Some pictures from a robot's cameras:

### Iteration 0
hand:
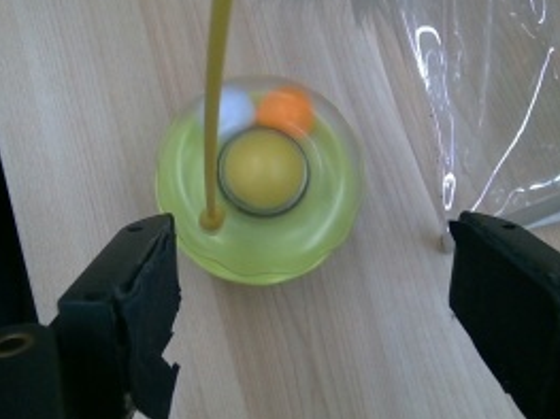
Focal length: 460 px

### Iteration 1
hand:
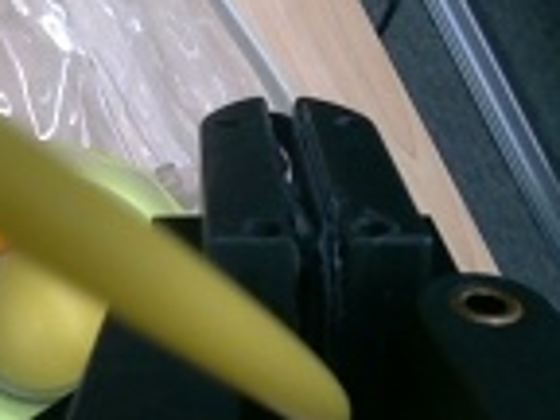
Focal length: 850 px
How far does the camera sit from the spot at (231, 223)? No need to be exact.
~8 centimeters
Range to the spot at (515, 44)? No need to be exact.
~149 centimeters
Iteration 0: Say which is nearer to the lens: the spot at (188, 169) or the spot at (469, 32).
the spot at (188, 169)
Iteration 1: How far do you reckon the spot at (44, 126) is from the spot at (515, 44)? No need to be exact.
~119 centimeters
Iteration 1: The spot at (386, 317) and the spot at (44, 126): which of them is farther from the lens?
the spot at (44, 126)
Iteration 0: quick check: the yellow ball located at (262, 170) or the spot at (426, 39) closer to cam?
the yellow ball located at (262, 170)
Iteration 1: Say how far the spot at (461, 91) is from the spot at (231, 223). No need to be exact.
~140 centimeters
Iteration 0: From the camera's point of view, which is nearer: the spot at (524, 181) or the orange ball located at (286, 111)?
the orange ball located at (286, 111)
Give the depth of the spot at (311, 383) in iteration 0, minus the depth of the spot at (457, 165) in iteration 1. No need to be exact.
-119 centimeters
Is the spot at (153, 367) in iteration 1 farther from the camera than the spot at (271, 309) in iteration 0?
no
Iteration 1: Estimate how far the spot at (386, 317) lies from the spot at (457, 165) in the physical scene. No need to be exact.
~137 centimeters
